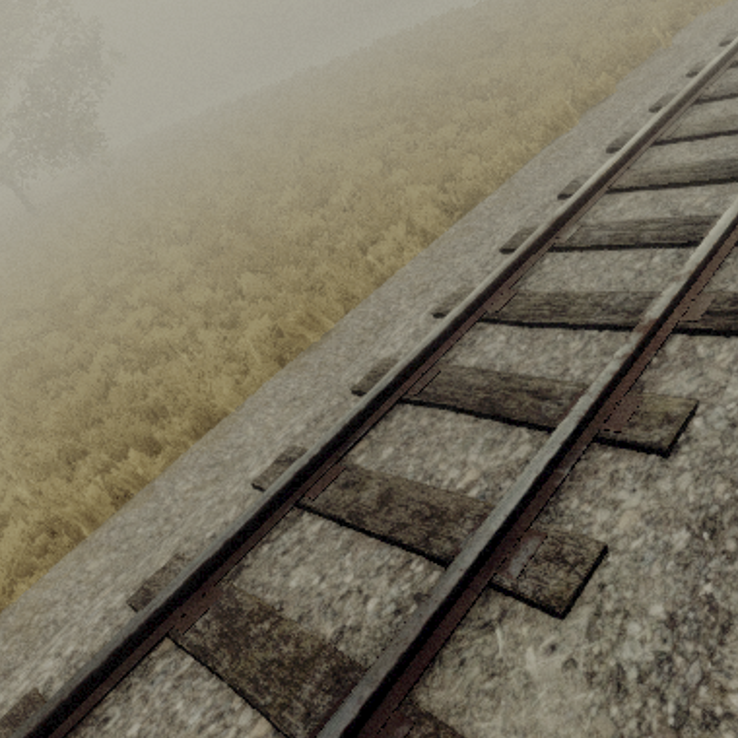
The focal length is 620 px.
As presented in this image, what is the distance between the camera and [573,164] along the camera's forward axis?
8.40m

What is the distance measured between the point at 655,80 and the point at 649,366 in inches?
308

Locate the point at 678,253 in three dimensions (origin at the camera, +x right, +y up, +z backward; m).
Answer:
(2.52, 0.92, -5.54)

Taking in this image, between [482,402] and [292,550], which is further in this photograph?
[482,402]

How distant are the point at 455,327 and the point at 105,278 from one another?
1003 centimetres

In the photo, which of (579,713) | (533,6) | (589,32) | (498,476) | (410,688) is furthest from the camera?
(533,6)

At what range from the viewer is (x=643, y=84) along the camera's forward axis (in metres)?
10.5

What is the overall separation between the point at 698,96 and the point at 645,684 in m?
7.86

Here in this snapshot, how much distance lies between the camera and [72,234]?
63.5 feet

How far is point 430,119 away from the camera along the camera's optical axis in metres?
14.6

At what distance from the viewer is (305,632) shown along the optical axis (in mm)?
3309

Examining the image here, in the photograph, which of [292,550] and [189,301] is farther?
[189,301]

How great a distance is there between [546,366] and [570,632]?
7.41 ft

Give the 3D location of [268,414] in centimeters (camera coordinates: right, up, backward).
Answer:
(-97, -45, -584)

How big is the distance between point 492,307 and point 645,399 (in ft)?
6.17

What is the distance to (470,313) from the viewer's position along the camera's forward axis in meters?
5.62

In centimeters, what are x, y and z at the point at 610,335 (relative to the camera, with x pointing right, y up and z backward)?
(176, 23, -487)

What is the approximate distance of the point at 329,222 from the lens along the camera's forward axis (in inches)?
432

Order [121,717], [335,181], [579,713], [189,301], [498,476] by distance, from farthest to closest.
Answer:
[335,181]
[189,301]
[498,476]
[121,717]
[579,713]

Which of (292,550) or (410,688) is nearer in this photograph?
(410,688)

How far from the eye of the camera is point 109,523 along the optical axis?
528 cm

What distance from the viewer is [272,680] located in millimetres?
3105
